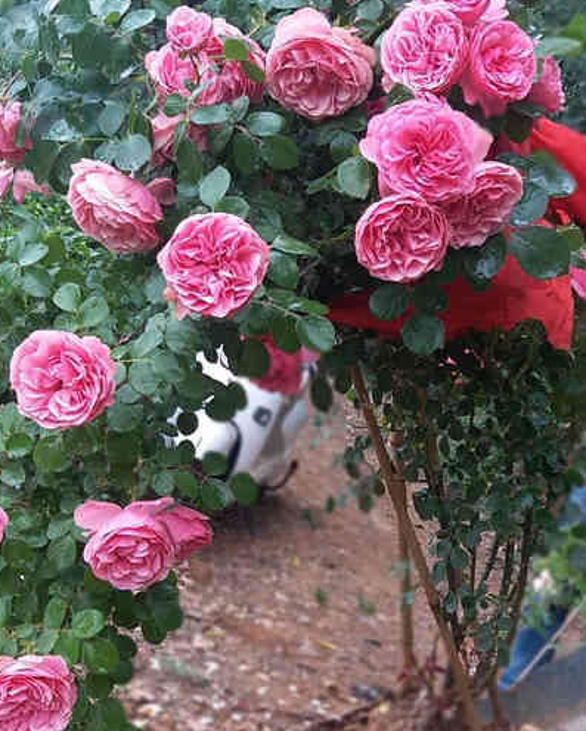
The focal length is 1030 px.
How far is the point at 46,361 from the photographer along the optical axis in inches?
39.8

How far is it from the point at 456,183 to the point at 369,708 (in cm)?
148

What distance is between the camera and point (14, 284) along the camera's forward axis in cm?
121

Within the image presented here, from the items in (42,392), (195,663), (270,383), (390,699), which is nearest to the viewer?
(42,392)

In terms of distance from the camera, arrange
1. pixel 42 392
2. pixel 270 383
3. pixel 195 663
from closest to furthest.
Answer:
pixel 42 392 → pixel 270 383 → pixel 195 663

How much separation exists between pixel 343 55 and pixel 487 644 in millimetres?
790

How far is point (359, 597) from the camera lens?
4.30 m

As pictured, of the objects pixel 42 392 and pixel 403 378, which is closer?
pixel 42 392

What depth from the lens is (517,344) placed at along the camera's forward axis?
1327 millimetres

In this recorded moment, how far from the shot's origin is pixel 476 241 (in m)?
1.04

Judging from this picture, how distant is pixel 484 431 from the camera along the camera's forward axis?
1.31m

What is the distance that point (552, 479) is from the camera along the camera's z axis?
1417mm

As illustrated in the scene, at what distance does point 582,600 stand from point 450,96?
2.46 metres

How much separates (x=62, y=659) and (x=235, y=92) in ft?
2.04

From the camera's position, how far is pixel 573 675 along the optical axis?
2.42 metres

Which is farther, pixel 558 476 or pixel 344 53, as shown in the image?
pixel 558 476

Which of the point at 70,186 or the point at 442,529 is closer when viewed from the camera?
the point at 70,186

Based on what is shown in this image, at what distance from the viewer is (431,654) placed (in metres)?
2.00

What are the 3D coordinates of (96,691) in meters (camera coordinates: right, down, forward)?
(-0.21, 0.35, 1.08)

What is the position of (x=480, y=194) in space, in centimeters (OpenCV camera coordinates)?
(18, -17, 101)

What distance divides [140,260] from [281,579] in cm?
332

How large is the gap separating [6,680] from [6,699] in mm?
21

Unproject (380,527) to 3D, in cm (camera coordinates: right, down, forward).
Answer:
(41, 77, 489)
